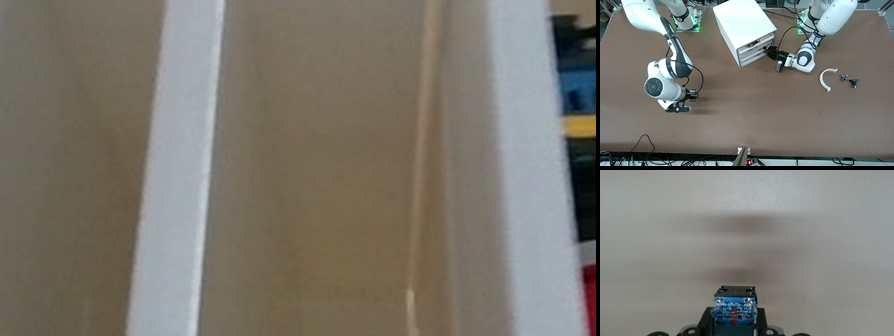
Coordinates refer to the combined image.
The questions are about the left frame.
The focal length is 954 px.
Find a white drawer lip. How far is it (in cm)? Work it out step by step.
Pixel: (162, 334)
Opposite edges: (131, 285), (202, 291)
Apparent span = sqrt((202 - 131)^2 + (291 - 285)^2) = 71 px
Real span: about 1.2 cm
Depth = focal length * real span / apparent span = 954 * 1.2 / 71 = 16.1 cm
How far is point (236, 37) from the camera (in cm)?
22.3
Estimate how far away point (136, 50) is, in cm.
31.1
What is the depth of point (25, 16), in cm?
26.9
